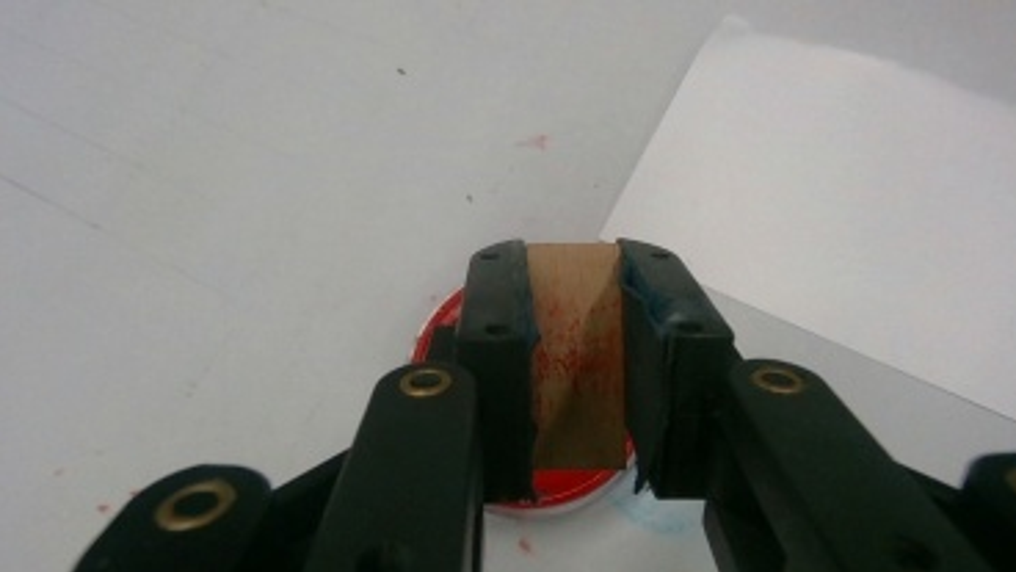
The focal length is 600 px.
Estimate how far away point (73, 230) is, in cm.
24.4
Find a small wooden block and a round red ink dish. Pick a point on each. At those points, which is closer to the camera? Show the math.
Small wooden block: pixel (575, 371), depth ≈ 10.6 cm
Round red ink dish: pixel (570, 490), depth ≈ 17.3 cm
Depths: 10.6 < 17.3
Answer: small wooden block
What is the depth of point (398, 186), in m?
0.229
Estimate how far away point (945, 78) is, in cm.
20.8
